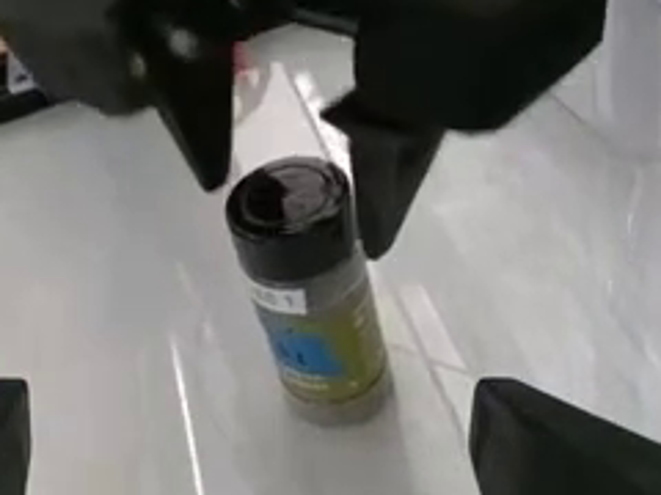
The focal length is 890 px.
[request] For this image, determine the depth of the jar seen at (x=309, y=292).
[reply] Roughly 12.0 in.
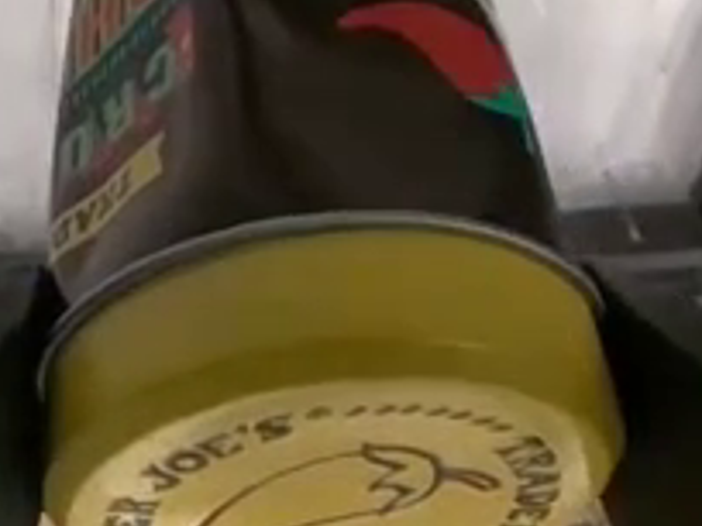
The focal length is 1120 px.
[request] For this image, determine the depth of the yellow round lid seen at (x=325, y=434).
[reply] Roughly 3.4 in.
